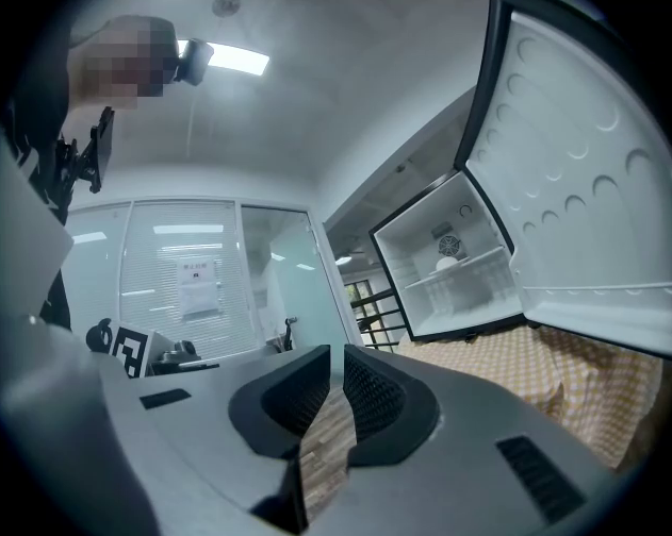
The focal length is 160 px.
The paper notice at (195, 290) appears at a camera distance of 1.03 m.
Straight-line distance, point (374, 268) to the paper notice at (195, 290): 4.07 m.
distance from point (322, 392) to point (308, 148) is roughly 3.00 m
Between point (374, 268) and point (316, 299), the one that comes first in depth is point (316, 299).
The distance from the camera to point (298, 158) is 2.44 m.
